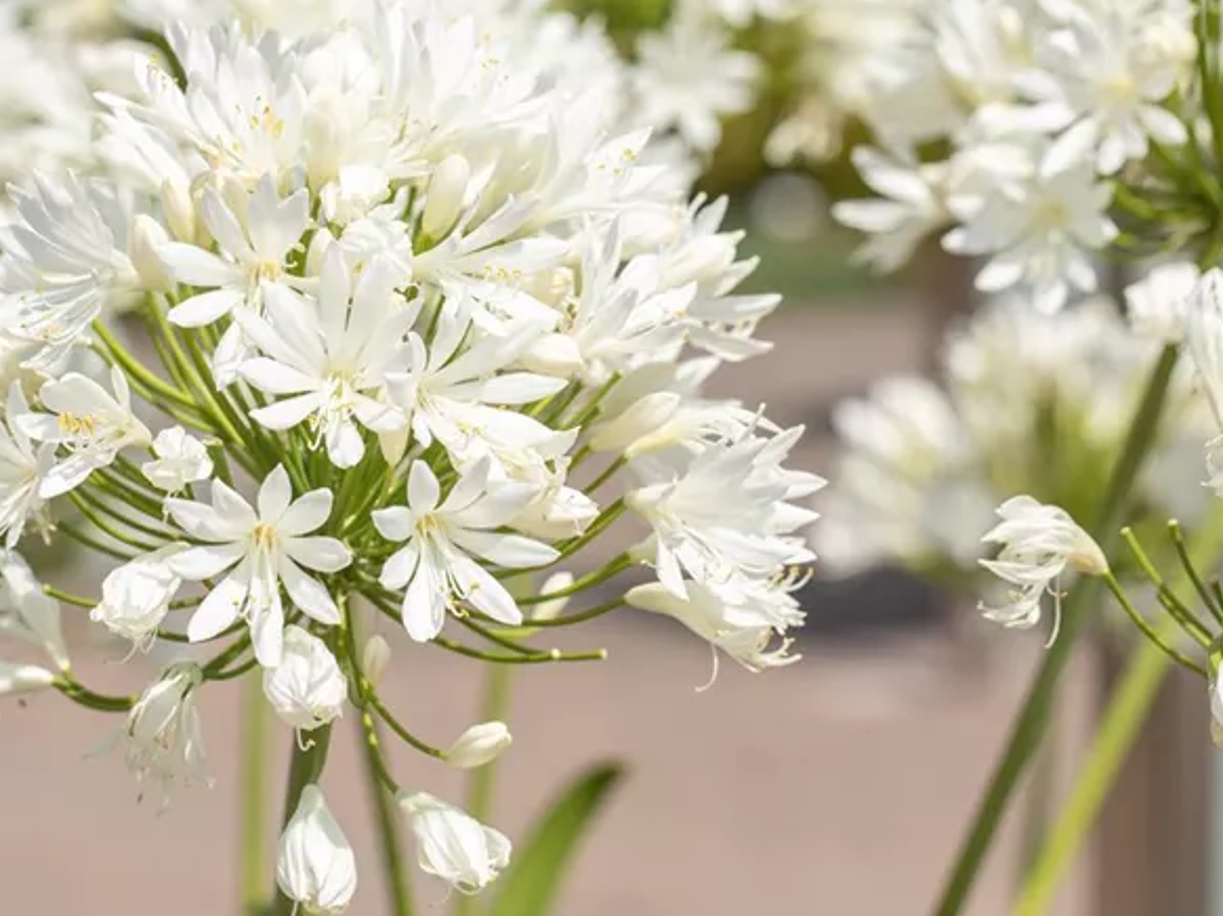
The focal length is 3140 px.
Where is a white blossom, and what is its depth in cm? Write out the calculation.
Position in the image: (259, 559)
Opposite edges: (263, 664), (265, 477)
Apparent size = √((265 - 263)² + (664 - 477)²) = 187 px
Physical size ≈ 3.5 cm
Depth = focal length · physical size / apparent size = 3140 · 3.5 / 187 = 58.8 cm
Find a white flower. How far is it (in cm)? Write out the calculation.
Position in the image: (328, 354)
Opposite edges: (326, 452), (343, 251)
Apparent size = √((343 - 326)² + (452 - 251)²) = 202 px
Physical size ≈ 3.7 cm
Depth = focal length · physical size / apparent size = 3140 · 3.7 / 202 = 57.5 cm
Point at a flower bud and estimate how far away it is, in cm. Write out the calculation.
Position in the image: (454, 843)
Opposite edges: (400, 797), (496, 877)
Apparent size = √((496 - 400)² + (877 - 797)²) = 125 px
Physical size ≈ 2.4 cm
Depth = focal length · physical size / apparent size = 3140 · 2.4 / 125 = 60.3 cm
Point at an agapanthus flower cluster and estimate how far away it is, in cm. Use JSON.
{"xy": [343, 402], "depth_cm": 57.9}
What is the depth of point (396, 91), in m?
0.622
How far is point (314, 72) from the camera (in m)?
0.622
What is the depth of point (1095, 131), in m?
0.710
